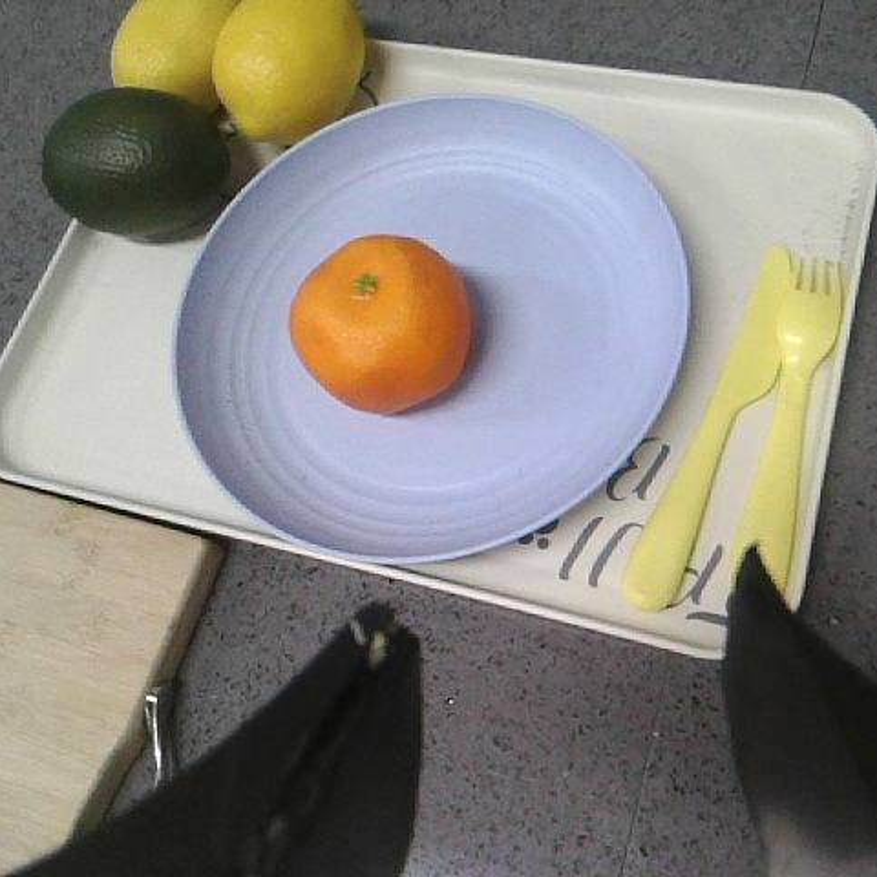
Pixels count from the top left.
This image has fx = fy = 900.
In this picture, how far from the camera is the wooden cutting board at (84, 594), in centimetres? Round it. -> 37 centimetres
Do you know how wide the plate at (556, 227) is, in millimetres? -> 220 millimetres
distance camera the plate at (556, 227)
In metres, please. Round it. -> 0.42 metres
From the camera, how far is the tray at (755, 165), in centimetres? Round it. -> 42 centimetres
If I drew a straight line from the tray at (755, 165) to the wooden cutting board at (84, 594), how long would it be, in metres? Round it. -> 0.35 metres
